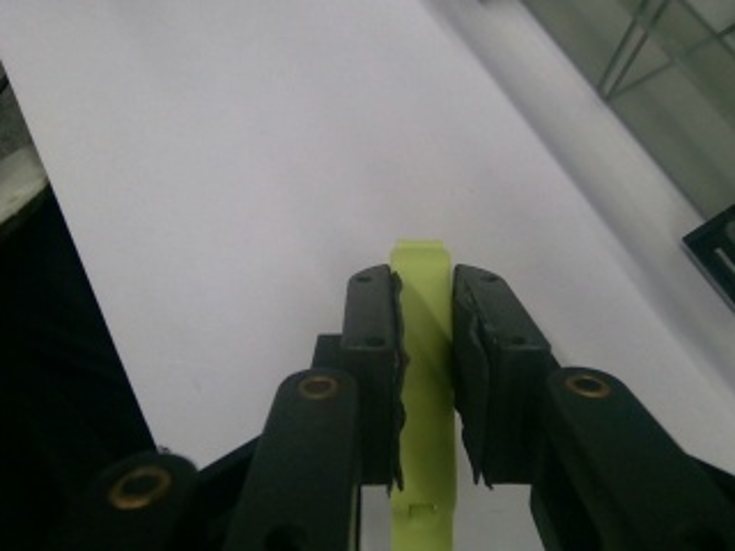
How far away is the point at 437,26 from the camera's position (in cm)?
15.5

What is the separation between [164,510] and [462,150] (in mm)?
119

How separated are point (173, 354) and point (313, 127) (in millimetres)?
76

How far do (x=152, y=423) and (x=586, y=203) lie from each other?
129mm

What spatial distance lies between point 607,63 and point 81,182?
154 mm

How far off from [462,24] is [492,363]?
0.401 feet

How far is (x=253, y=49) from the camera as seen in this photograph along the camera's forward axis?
15.9 cm

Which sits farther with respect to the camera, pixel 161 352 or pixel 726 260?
pixel 161 352

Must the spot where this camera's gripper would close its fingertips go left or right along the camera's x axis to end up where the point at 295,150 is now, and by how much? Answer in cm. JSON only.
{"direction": "left", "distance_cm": 3.3}

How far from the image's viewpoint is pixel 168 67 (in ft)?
0.53

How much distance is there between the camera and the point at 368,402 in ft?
0.24

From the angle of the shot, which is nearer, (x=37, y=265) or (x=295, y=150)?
(x=295, y=150)

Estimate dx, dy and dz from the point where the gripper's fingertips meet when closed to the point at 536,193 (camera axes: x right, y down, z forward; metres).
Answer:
(0.035, -0.029, 0.024)

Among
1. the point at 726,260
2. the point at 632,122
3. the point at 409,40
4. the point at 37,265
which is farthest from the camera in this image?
the point at 37,265

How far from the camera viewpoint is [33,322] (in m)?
0.20

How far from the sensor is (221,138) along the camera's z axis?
15.2cm

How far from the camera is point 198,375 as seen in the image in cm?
13.3

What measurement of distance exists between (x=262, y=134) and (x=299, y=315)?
0.187 ft

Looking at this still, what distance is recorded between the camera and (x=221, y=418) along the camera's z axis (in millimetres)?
129

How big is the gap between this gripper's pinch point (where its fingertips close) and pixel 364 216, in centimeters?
3.8

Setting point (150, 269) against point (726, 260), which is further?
point (150, 269)

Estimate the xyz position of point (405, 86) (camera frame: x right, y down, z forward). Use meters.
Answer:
(0.012, -0.057, 0.150)

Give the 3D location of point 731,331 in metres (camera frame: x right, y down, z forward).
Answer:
(0.090, 0.014, 0.121)

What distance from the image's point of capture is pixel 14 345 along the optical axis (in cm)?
20.0

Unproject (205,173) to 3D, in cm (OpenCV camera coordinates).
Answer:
(-4.8, -3.0, 14.9)

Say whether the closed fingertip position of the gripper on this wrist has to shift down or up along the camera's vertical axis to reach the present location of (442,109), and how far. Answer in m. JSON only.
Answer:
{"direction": "up", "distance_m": 0.056}

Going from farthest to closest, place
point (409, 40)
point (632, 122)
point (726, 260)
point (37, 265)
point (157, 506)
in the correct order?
point (37, 265) > point (409, 40) > point (632, 122) > point (726, 260) > point (157, 506)
